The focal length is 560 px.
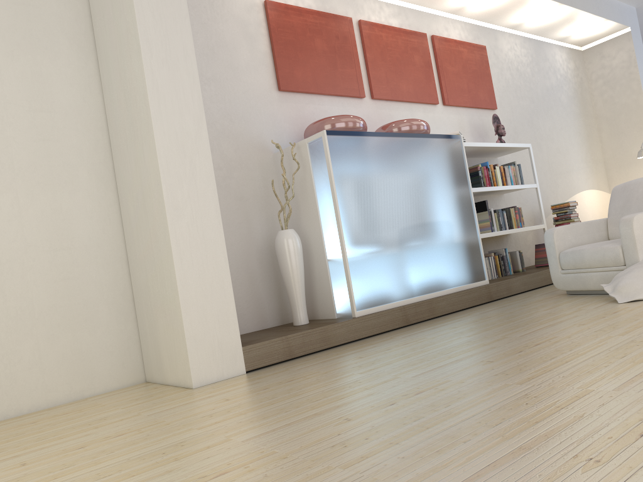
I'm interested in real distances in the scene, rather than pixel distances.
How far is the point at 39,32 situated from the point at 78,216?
123 cm

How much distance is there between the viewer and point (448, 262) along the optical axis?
4.77 m

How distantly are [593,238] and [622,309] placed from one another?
1507 millimetres

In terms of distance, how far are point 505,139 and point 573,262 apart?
278 centimetres

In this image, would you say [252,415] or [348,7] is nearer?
[252,415]

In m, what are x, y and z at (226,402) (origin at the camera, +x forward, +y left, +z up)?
(2.66, 0.45, -0.77)

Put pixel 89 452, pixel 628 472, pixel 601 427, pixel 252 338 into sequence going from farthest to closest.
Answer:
pixel 252 338 > pixel 89 452 > pixel 601 427 > pixel 628 472

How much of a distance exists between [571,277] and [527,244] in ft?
7.70

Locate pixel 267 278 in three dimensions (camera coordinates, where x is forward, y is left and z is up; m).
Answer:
(4.42, 0.43, -0.30)

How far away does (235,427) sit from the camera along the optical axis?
2.18 metres

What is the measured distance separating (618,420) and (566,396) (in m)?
0.30

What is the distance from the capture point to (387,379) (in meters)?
2.58

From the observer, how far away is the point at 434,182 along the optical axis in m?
4.81

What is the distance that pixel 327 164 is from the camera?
13.5 feet

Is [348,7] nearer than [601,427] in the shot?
No

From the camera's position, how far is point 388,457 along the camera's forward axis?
1570 millimetres

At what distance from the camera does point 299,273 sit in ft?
13.6

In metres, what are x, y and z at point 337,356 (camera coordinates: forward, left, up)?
(3.48, -0.10, -0.72)

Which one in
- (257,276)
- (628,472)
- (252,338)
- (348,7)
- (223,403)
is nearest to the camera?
(628,472)

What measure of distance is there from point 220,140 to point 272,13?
4.31ft

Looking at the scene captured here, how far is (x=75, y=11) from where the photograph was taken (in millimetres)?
3787

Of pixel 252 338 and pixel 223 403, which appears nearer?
pixel 223 403

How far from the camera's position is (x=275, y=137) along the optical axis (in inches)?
184
